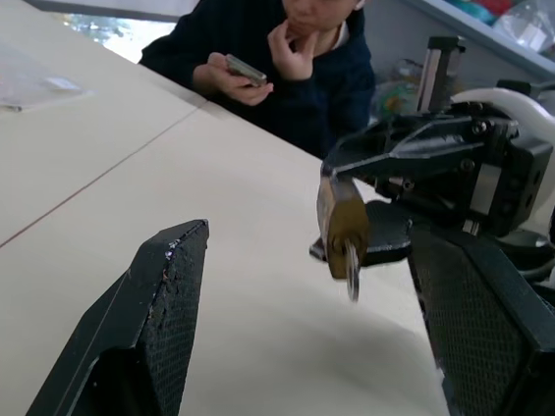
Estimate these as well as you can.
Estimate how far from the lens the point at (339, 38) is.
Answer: 80.2 cm.
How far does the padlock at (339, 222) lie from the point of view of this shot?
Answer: 9.8 cm.
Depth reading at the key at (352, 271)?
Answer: 10.5 cm.
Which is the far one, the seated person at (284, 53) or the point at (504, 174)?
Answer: The seated person at (284, 53).
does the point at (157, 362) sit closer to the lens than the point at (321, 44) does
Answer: Yes.
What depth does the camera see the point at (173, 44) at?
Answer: 80.2 cm.
